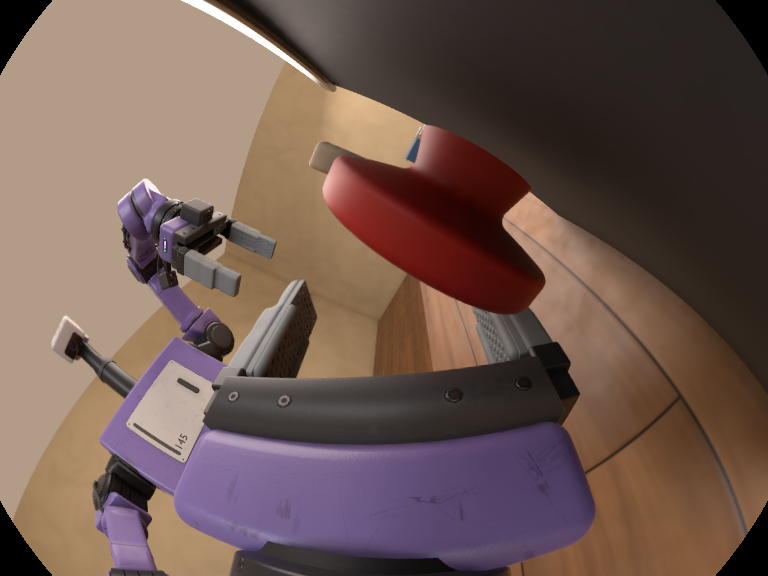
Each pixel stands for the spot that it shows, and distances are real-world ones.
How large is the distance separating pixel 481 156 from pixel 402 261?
0.037 meters

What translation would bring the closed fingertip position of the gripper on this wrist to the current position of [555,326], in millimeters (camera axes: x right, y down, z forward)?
(140, 30, 33)

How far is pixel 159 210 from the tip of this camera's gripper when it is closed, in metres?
0.326

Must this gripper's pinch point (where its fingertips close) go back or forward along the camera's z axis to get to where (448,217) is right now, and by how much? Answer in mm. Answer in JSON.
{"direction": "back", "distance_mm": 98}

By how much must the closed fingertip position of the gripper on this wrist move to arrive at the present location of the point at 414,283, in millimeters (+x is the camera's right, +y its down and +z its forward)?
(352, -54, 2912)

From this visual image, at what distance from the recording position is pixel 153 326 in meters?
1.987

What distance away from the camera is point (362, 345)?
3405mm

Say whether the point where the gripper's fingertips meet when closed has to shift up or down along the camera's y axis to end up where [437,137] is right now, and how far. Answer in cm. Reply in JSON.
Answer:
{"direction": "up", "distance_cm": 4.5}

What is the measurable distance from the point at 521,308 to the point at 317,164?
77 mm

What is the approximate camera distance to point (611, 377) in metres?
0.118

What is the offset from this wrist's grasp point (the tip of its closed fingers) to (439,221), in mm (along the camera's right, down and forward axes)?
(9, -15, -101)

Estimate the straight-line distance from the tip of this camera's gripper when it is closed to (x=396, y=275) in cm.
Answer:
343.1

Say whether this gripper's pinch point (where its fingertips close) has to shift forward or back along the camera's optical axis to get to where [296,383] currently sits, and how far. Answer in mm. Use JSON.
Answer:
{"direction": "back", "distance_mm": 86}

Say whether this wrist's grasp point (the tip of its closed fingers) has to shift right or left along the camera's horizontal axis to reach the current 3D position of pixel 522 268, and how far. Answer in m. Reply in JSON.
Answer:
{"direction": "right", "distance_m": 0.031}

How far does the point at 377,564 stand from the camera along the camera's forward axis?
24 millimetres

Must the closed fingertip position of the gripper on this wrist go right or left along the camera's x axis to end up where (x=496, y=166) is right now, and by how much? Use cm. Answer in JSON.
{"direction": "right", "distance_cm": 2.8}

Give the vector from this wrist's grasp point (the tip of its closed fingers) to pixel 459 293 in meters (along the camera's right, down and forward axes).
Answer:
(0.014, 0.000, -0.097)

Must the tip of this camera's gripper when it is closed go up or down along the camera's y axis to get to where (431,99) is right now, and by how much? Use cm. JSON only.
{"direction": "up", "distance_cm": 9.5}

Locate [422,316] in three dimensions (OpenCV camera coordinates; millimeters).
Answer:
(354, 262, 2405)

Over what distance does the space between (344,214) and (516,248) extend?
0.159 feet
